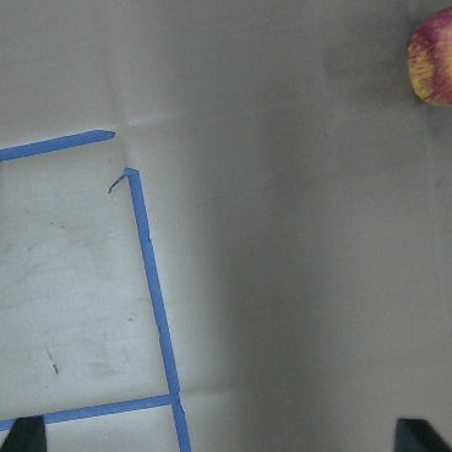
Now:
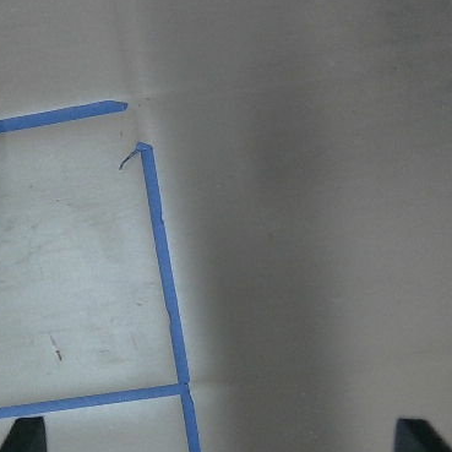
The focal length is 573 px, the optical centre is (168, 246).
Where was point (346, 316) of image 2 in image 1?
[326, 327]
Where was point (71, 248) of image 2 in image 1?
[65, 267]
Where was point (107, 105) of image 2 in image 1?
[95, 134]
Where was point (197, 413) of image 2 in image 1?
[188, 422]
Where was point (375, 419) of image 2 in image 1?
[358, 425]
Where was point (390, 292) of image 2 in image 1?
[366, 302]
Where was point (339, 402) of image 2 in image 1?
[323, 409]
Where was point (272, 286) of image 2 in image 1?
[255, 299]
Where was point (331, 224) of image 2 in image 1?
[308, 240]
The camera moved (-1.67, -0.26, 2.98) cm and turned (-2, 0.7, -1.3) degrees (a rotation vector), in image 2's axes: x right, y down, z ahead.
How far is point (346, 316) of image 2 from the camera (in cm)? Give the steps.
Match in image 1: (326, 327)
Lens distortion: small
Without the rotation = (326, 327) rotated by (2, -0.7, 1.3) degrees = (316, 310)
Disparity in x = 316 − 346 = -30 px
Pixels from centre = 316 − 168 = 148 px
Depth = (focal length × move right − pixels from centre × move ahead) ÷ disparity = (573 × (-1.67) − 148 × 2.98) ÷ (-30) = (-956.91 − 441.04) ÷ (-30) = -1397.95 ÷ (-30) = 46.6 cm
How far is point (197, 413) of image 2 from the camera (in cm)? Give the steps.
Match in image 1: (188, 422)
Lens distortion: small
Without the rotation = (188, 422) rotated by (2, -0.7, 1.3) degrees = (177, 401)
Disparity in x = 177 − 197 = -20 px
Pixels from centre = 177 − 168 = 9 px
Depth = (focal length × move right − pixels from centre × move ahead) ÷ disparity = (573 × (-1.67) − 9 × 2.98) ÷ (-20) = (-956.91 − 26.82) ÷ (-20) = -983.73 ÷ (-20) = 49.2 cm
